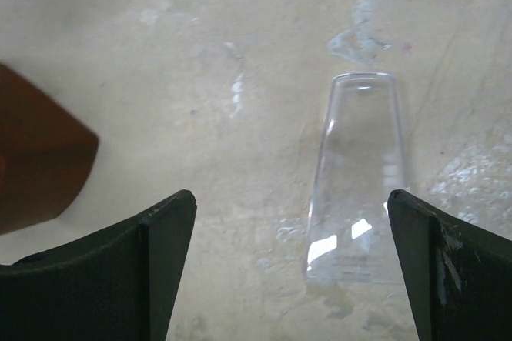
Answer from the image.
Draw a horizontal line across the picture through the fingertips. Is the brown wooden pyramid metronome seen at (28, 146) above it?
yes

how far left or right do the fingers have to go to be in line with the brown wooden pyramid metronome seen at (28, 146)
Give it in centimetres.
left: 16.7

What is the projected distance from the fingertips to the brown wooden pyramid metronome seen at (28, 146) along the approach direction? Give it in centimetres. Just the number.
5.7

